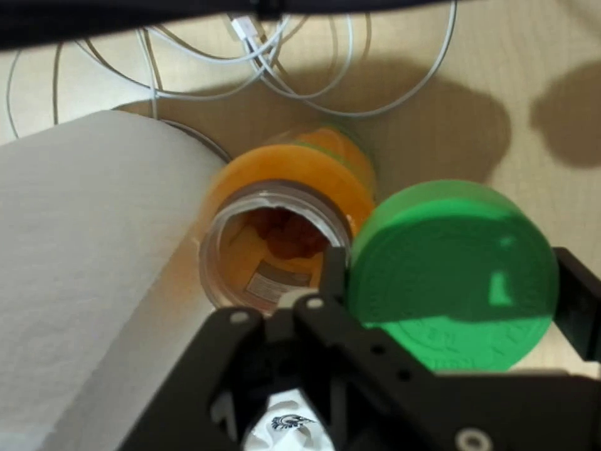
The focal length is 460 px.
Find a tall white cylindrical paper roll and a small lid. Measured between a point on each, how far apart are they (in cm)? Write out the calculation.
Tall white cylindrical paper roll: at (66, 271), depth ~ 16.5 cm
Small lid: at (455, 267), depth ~ 14.7 cm
Gap across the image ~ 13.6 cm
Depth gap = 16.5 - 14.7 = 1.8 cm
Distance = sqrt(gap across the image**2 + depth gap**2) = sqrt(13.6**2 + 1.8**2) = 13.7 cm
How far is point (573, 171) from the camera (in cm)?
35.8
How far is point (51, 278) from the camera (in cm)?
15.8
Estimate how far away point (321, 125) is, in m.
0.35
